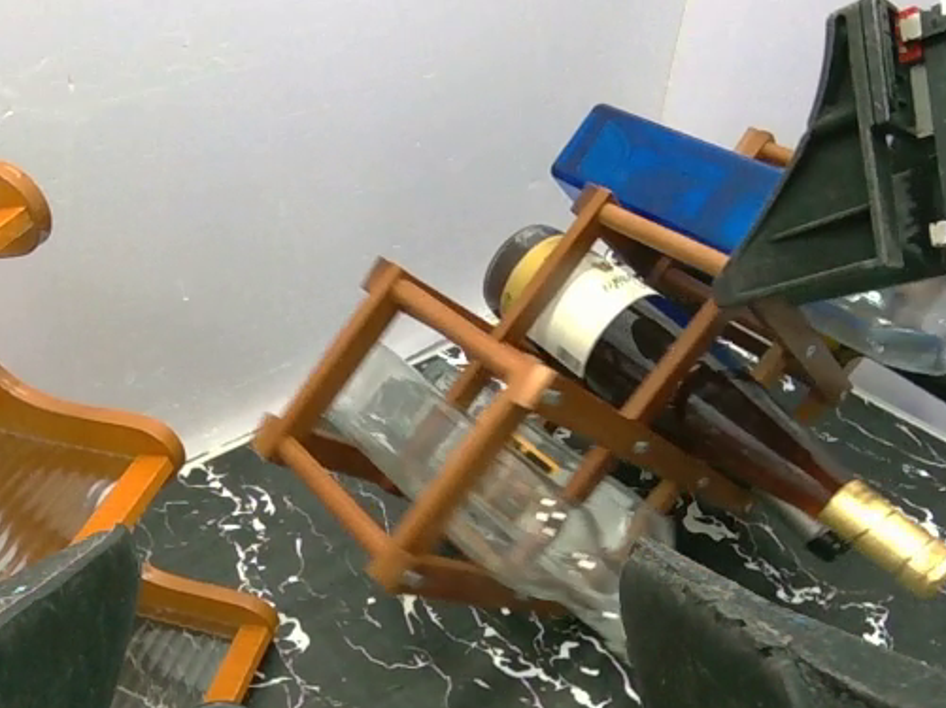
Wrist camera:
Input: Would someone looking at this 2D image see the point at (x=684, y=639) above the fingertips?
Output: no
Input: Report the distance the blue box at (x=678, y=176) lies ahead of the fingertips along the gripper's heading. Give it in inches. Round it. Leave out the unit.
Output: 15
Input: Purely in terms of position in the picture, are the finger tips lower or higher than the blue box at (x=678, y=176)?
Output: lower
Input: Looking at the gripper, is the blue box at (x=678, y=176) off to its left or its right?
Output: right
